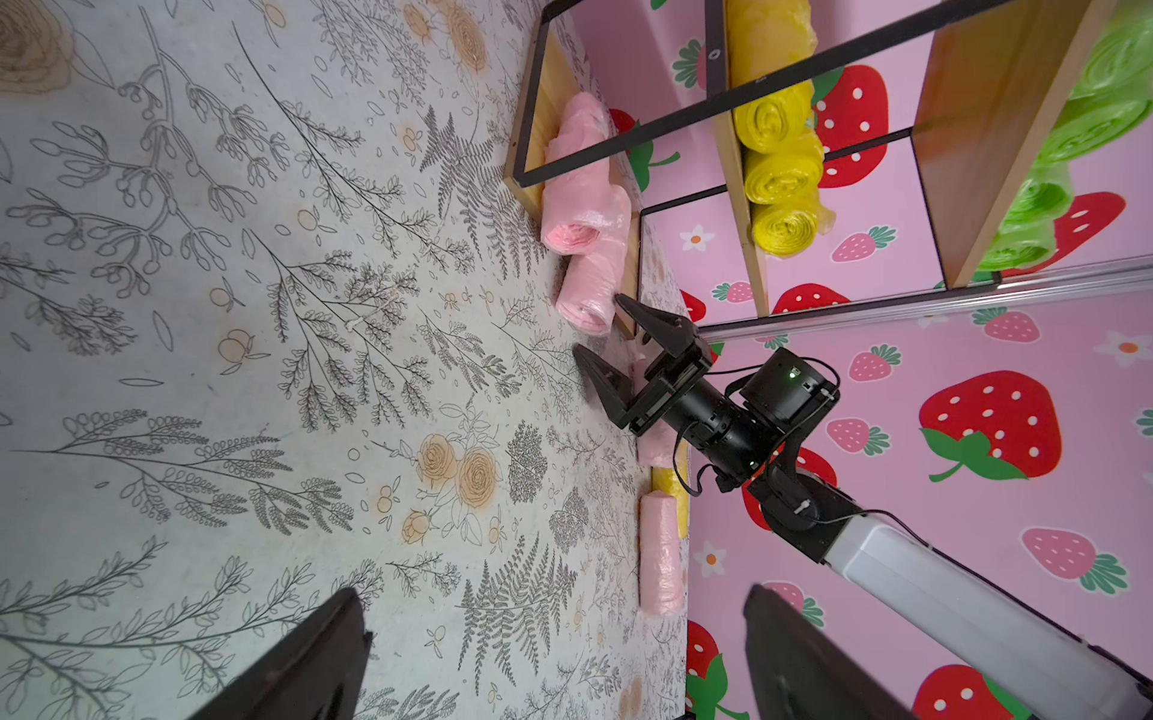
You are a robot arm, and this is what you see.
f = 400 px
If I poke the right side of the yellow roll at (770, 121), as seen in the image, does it move closer to the pale pink roll at (590, 288)?
a: no
b: yes
b
Tracing a straight line with your finger from the pink trash-bag roll at (582, 216) toward the yellow roll at (770, 121), do you move left or right?
a: right
b: left
a
